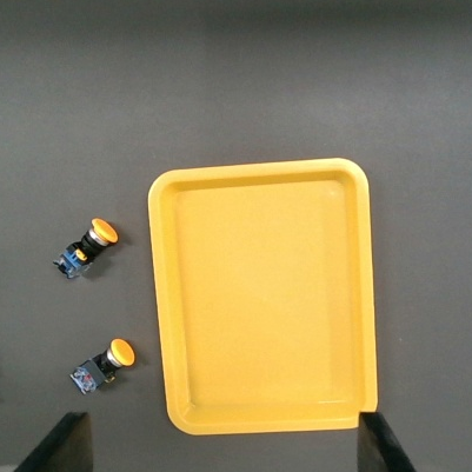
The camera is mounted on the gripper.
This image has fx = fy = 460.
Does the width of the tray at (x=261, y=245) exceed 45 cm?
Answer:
No
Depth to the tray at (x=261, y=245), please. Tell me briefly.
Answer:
In this image, the depth of the tray at (x=261, y=245) is roughly 57.7 cm.
